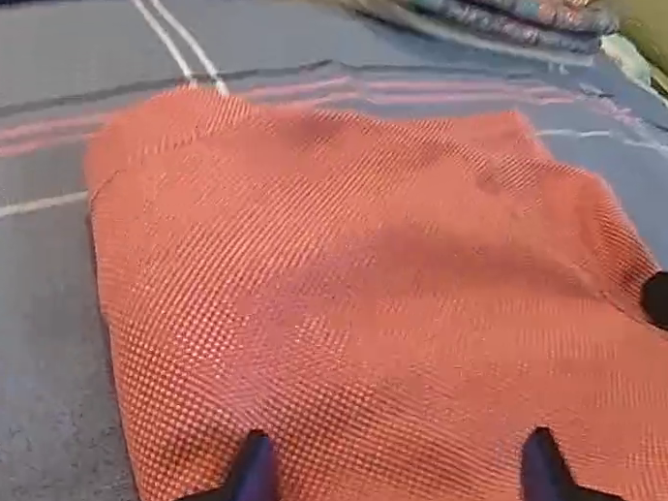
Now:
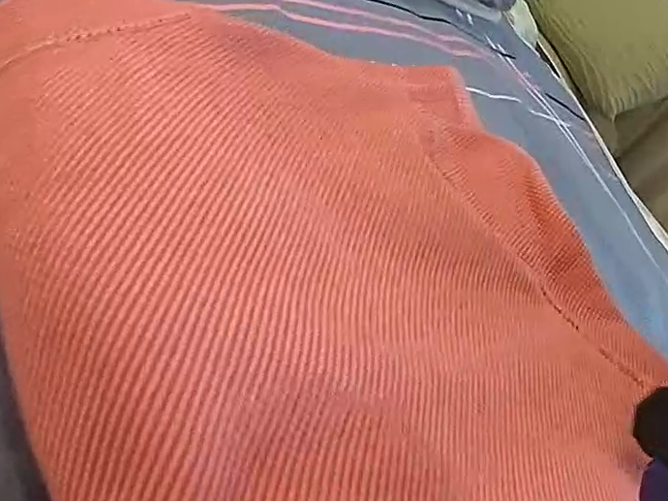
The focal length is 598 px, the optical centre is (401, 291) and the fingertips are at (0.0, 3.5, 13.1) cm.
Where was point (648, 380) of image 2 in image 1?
out of view
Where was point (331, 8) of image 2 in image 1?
[412, 84]
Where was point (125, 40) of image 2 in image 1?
[208, 141]
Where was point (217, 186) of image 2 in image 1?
[289, 243]
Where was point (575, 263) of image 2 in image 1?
[640, 269]
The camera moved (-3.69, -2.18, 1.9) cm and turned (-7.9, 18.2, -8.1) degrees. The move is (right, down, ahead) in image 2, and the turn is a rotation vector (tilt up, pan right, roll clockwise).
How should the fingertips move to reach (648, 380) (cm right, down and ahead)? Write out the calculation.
In image 1: out of view, so can't triangulate
Depth ≈ 17.9 cm
Right of the camera ≈ 7.9 cm
Down from the camera ≈ 2.9 cm
From the fingertips = (right, down, depth) − fingertips = (7.9, 2.9, 17.9) − (0.0, 3.5, 13.1) = (7.9, -0.6, 4.8) cm
Between the fingers? no
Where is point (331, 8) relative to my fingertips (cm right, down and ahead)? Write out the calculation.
In image 1: (412, 84)
Lens distortion: too large to triangulate
Depth ≈ 26.5 cm
Right of the camera ≈ -3.4 cm
Down from the camera ≈ -13.7 cm
From the fingertips = (right, down, depth) − fingertips = (-3.4, -13.7, 26.5) − (0.0, 3.5, 13.1) = (-3.4, -17.2, 13.4) cm
Between the fingers? no
